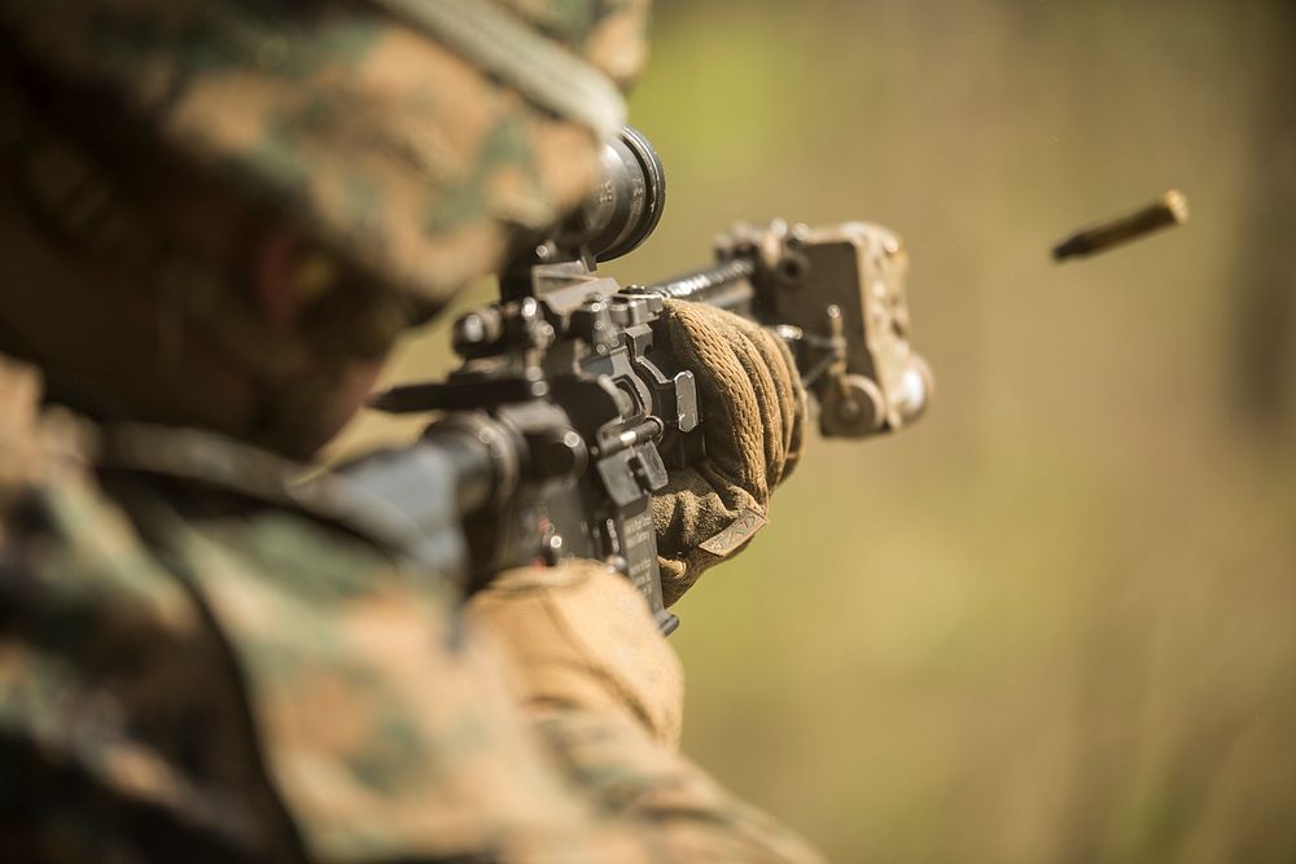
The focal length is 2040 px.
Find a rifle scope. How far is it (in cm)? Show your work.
Position in the image: (621, 198)
Edges: (596, 259), (647, 139)
Span in the image = sqrt((647 - 596)^2 + (259 - 139)^2) = 130 px
True span ≈ 6.1 cm
Distance from the camera = focal length * true span / span in the image = 2040 * 6.1 / 130 = 95.7 cm
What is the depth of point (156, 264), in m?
0.701
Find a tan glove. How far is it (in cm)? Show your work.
Position in the image: (730, 435)
Edges: (673, 601), (743, 319)
Span in the image = sqrt((743 - 673)^2 + (601 - 319)^2) = 291 px
True span ≈ 14.3 cm
Distance from the camera = focal length * true span / span in the image = 2040 * 14.3 / 291 = 100.2 cm
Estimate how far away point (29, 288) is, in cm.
70.5
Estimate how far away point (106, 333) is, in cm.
71.3
